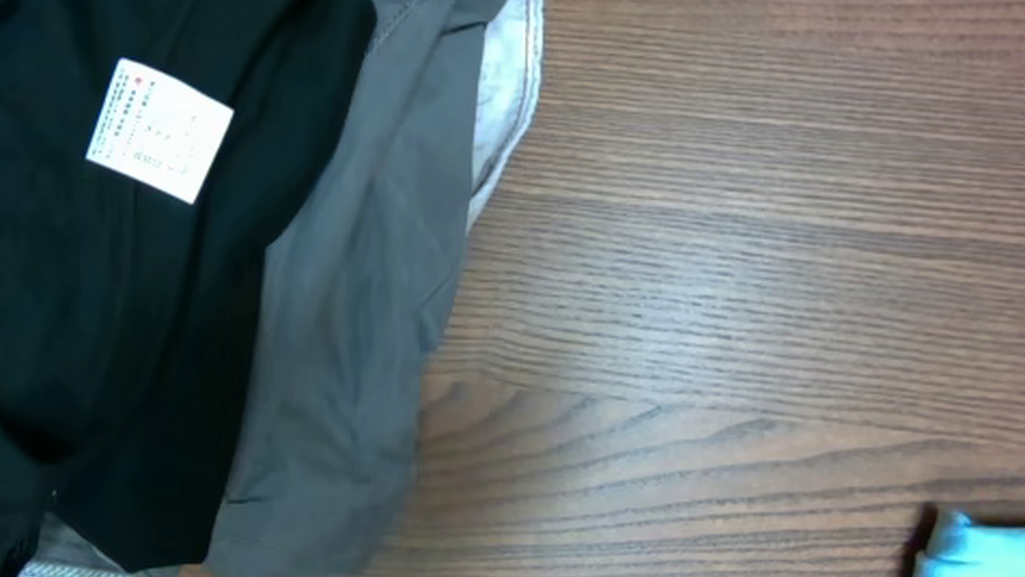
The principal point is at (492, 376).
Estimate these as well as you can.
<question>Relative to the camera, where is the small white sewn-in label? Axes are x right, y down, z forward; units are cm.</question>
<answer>(-8.2, -6.3, 17.2)</answer>
